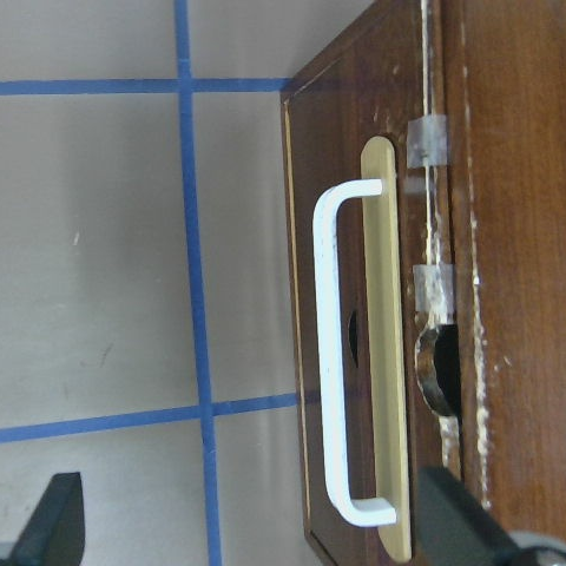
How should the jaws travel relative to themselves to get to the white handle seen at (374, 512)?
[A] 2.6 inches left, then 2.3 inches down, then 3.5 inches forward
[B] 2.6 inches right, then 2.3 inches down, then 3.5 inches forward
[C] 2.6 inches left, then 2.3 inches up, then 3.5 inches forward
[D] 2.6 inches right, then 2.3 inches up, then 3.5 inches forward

[B] 2.6 inches right, then 2.3 inches down, then 3.5 inches forward

